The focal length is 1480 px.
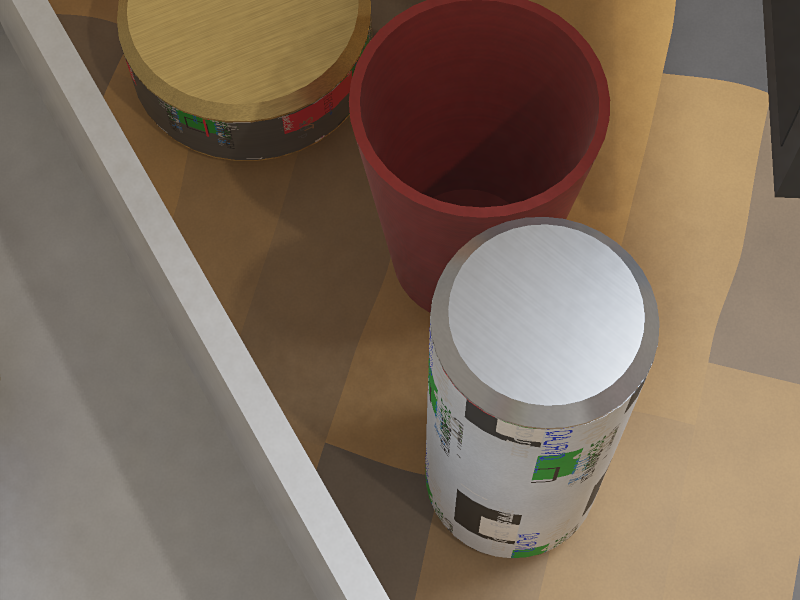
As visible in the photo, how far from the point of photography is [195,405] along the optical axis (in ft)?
1.537

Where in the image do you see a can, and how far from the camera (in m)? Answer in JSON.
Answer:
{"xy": [532, 380], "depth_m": 0.332}

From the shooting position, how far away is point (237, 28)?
1.595ft

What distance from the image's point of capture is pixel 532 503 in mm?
390

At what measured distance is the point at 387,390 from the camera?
1.553 ft

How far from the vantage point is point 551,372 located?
0.333m

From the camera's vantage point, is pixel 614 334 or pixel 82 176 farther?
pixel 82 176

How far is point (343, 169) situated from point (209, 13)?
0.225ft

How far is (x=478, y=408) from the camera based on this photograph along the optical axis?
33.5 centimetres

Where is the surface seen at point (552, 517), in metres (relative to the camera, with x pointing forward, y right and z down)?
(0.407, 0.042, 0.060)

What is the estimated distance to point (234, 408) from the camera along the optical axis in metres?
0.364

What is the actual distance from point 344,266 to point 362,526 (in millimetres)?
88

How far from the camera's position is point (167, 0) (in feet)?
1.610

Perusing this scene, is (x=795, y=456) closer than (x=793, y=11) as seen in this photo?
No

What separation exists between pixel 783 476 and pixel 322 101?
0.190 m

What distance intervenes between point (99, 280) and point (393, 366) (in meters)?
0.101

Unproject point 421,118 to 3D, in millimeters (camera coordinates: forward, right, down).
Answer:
(455, 7, -56)

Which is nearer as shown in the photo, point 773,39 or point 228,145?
point 773,39
